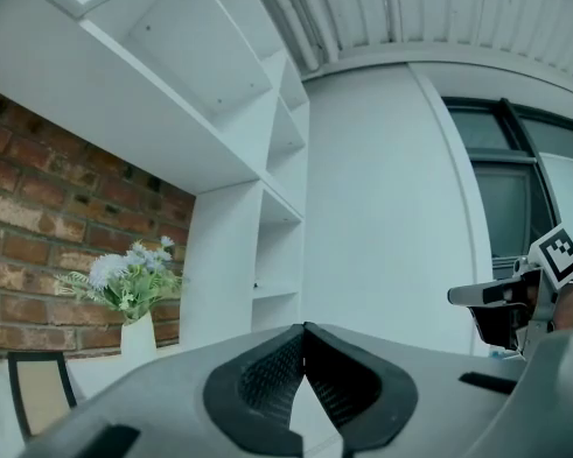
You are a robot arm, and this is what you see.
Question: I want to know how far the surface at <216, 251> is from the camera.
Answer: 0.390 metres

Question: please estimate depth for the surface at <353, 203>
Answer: 0.906 metres

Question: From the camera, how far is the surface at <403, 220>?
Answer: 0.769 metres

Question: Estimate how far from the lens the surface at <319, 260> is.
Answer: 0.901 metres

